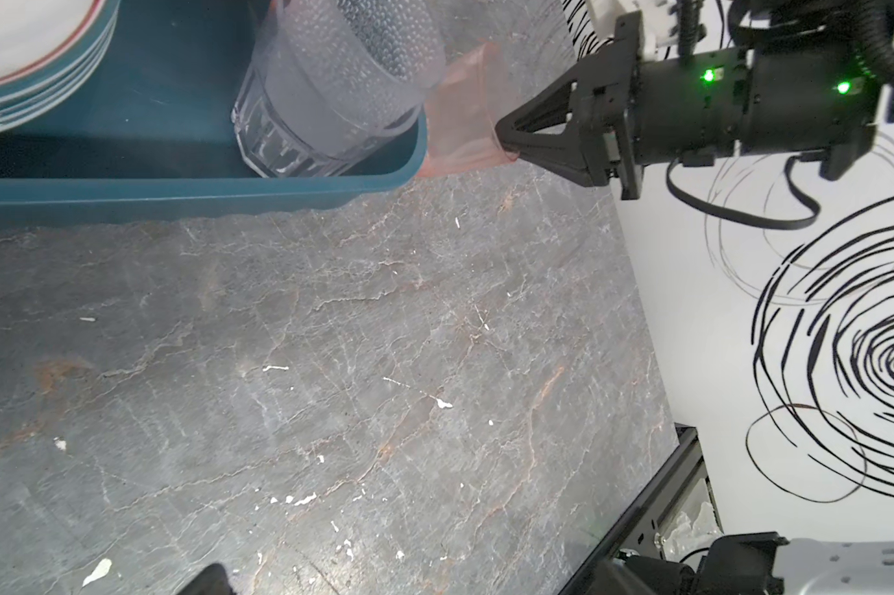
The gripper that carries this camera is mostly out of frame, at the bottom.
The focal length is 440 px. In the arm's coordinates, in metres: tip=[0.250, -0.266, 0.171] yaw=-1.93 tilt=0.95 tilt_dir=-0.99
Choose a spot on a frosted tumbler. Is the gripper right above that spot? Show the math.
Frosted tumbler: pixel (348, 58)
Going straight down, the gripper lands at: (197, 512)
Offset right in the image ~ 0.010 m
Offset up in the image ~ 0.180 m
Image right, in the arm's axes = (cos(yaw), sin(yaw)) = (cos(-1.93), sin(-1.93)) = (-0.352, -0.936)
Image up, in the arm's axes = (-sin(yaw), cos(yaw)) = (0.936, -0.352)
Move = offset right * image right + offset up * image up = 0.010 * (-0.352, -0.936) + 0.180 * (0.936, -0.352) = (0.165, -0.073) m
Target = tip + move = (0.250, -0.266) + (0.165, -0.073) = (0.415, -0.339) m
Distance to move = sqrt(0.165**2 + (-0.073)**2) = 0.180 m
Lined up (within 0.02 m)? 0.180 >= 0.02, so no
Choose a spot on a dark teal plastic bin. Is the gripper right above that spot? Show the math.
Dark teal plastic bin: pixel (132, 153)
Going straight down, the gripper lands at: (197, 512)
Offset right in the image ~ -0.052 m
Offset up in the image ~ 0.166 m
Image right, in the arm's axes = (cos(yaw), sin(yaw)) = (cos(-1.93), sin(-1.93)) = (-0.352, -0.936)
Image up, in the arm's axes = (-sin(yaw), cos(yaw)) = (0.936, -0.352)
Move = offset right * image right + offset up * image up = -0.052 * (-0.352, -0.936) + 0.166 * (0.936, -0.352) = (0.174, -0.010) m
Target = tip + move = (0.250, -0.266) + (0.174, -0.010) = (0.424, -0.276) m
Distance to move = sqrt(0.174**2 + (-0.010)**2) = 0.174 m
Lined up (within 0.02 m)? 0.174 >= 0.02, so no
